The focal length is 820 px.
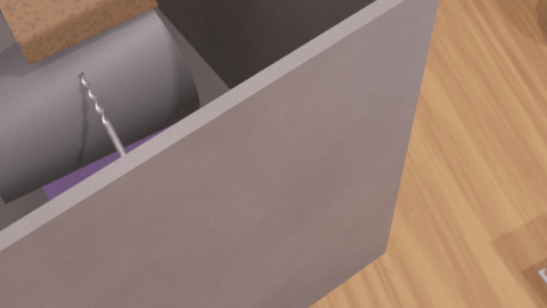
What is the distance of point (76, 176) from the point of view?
483 millimetres

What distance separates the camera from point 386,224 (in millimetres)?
426

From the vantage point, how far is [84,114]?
1.300ft

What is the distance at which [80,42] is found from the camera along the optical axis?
400mm

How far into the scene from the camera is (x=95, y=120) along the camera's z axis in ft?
1.310

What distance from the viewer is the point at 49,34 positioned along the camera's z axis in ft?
1.247

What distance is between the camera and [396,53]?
0.955 ft
